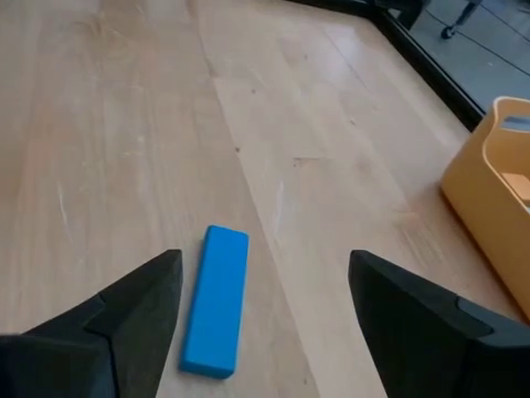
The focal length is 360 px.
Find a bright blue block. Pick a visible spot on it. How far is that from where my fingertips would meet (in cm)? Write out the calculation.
Where the fingertips would meet: pixel (266, 262), depth ≈ 10.9 cm
Bright blue block: pixel (209, 355), depth ≈ 16.1 cm
Forward = object depth − fingertip depth = 16.1 − 10.9 = 5.2 cm
Right of the fingertips ≈ -2.0 cm
Down from the fingertips ≈ 5.0 cm
Total distance = √(forward² + right² + down²) = √(5.2² + (-2.0)² + 5.0²) = 7.5 cm
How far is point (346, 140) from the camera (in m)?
0.323
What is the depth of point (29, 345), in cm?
4.0
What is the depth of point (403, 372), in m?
0.077
